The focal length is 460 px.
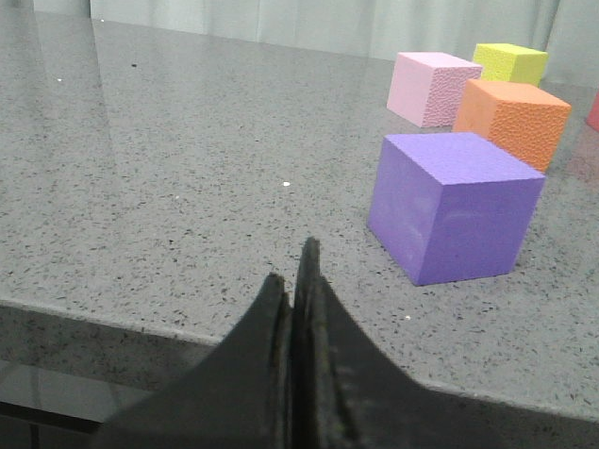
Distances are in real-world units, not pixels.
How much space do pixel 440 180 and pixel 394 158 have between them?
0.131 ft

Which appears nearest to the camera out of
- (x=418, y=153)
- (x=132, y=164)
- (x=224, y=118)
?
(x=418, y=153)

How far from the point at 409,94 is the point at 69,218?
0.34 metres

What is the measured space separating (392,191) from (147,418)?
0.683 ft

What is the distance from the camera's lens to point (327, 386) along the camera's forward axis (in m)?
0.07

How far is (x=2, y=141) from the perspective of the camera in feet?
1.10

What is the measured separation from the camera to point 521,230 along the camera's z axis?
24.1 centimetres

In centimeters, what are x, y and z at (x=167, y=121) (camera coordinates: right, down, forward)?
(-11.6, -9.1, 40.4)

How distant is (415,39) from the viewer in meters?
0.71

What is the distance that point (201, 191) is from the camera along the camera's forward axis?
0.992 ft

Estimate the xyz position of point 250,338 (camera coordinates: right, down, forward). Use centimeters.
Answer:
(-0.9, 2.1, 8.6)

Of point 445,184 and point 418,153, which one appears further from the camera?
point 418,153

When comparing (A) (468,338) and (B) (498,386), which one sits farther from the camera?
(A) (468,338)

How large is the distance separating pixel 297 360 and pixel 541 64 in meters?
0.59

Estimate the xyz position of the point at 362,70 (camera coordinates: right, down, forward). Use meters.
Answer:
(0.091, -0.221, 0.654)

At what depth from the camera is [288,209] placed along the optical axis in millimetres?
293

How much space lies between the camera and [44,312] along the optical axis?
0.20m

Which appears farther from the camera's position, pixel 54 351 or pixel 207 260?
pixel 207 260

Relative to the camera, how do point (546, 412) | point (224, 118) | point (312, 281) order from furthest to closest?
1. point (224, 118)
2. point (546, 412)
3. point (312, 281)

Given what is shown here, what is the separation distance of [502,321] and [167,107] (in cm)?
34.5

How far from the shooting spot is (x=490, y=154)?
245mm

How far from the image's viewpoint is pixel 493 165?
9.18 inches

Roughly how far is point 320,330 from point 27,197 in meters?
0.25
